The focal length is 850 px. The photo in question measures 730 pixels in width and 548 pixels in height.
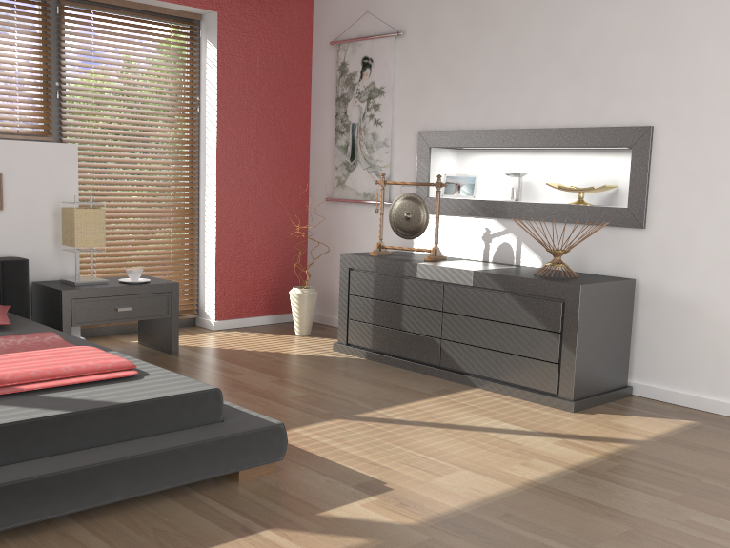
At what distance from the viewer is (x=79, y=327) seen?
5022mm

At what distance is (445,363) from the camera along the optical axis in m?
4.57

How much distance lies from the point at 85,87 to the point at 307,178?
5.53 feet

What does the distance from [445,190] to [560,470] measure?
2.54 meters

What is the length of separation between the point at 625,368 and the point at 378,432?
4.86ft

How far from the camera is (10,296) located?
454cm

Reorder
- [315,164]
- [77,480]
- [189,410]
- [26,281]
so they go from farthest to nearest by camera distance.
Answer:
[315,164]
[26,281]
[189,410]
[77,480]

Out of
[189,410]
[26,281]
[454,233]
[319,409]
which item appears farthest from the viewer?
[454,233]

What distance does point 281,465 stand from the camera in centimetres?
310

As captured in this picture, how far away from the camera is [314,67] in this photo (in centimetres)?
611

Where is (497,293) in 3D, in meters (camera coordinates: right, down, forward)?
(0.68, 0.10, 4.29)

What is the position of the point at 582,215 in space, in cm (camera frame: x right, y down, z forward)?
(117, -31, 453)

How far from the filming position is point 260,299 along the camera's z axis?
603 cm

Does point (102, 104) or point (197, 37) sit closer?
point (102, 104)

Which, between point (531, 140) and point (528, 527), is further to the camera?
point (531, 140)

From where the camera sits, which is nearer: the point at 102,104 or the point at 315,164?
the point at 102,104

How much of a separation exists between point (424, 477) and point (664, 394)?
177cm

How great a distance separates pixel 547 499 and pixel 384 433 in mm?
889

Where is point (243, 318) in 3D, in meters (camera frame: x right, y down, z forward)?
(-0.85, 0.32, 5.92)

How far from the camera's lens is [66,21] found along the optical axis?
16.6 ft

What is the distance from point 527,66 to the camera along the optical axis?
15.6 ft

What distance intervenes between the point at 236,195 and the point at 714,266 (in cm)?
314

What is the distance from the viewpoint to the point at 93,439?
2.67 m
